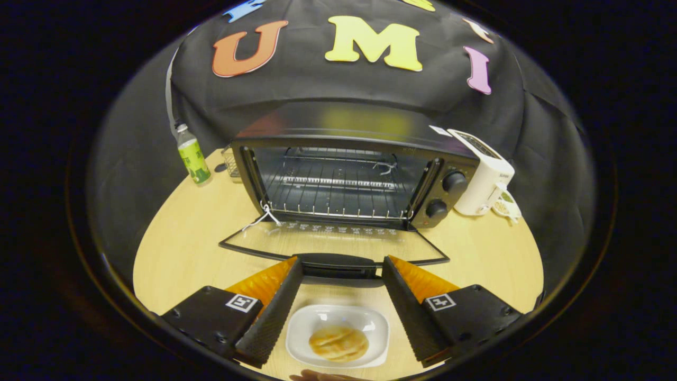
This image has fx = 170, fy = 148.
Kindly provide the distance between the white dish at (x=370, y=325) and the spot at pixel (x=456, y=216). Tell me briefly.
It's about 317 millimeters.
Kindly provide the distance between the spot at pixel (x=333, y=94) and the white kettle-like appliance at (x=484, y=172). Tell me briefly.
It's about 491 millimeters.
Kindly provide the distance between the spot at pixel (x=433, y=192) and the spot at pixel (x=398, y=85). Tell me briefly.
It's about 481 millimeters.
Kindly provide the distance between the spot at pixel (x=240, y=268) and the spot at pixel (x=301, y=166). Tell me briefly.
It's about 268 millimeters.
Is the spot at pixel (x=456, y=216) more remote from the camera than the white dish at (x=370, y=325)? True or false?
true
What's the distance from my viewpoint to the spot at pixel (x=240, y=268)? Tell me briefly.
The spot at pixel (x=240, y=268) sits about 228 millimeters away.
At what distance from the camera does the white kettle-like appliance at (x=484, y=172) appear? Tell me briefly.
Around 244 millimeters.
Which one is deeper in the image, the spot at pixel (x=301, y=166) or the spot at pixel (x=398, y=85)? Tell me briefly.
Farther: the spot at pixel (x=398, y=85)
